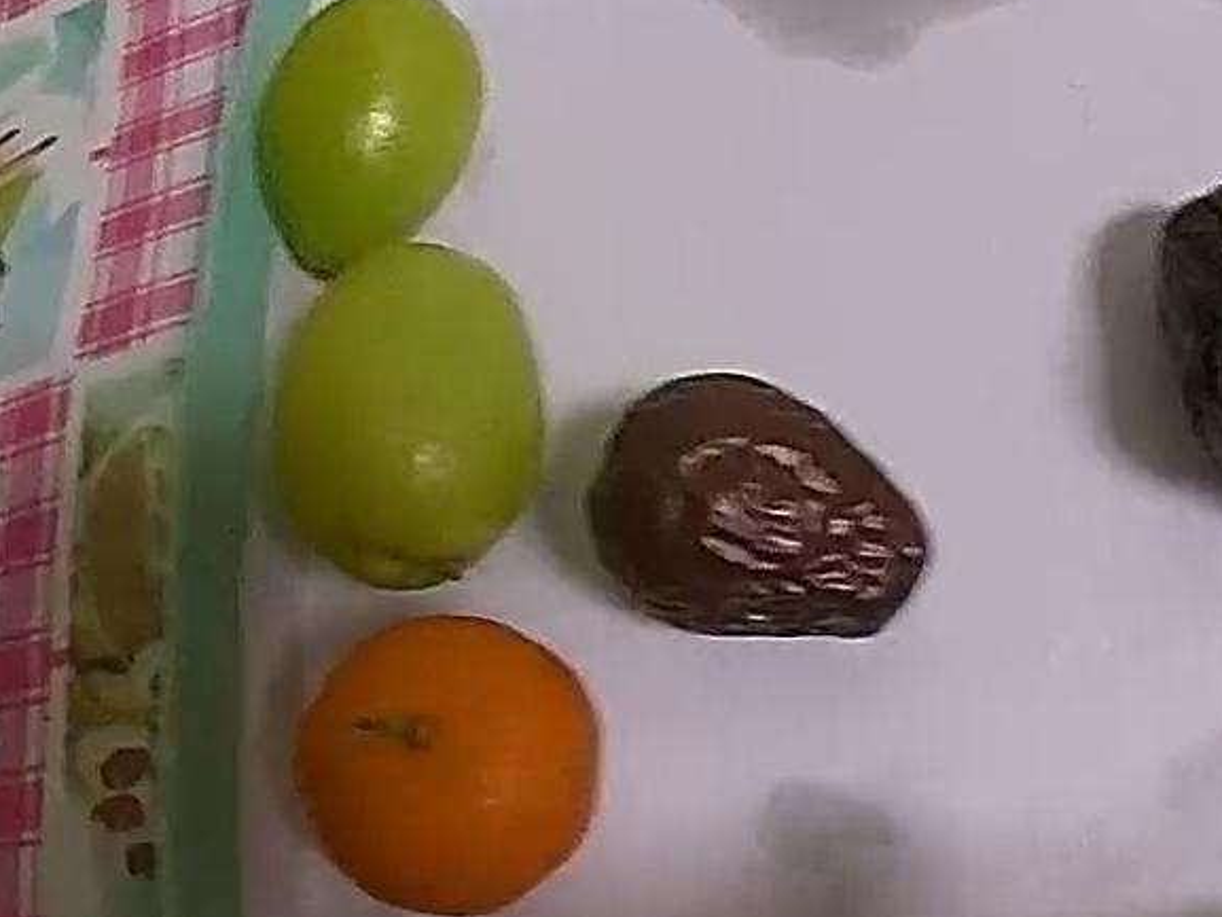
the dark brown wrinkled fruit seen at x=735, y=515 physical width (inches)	1.7
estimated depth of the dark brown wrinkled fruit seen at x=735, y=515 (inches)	6.3
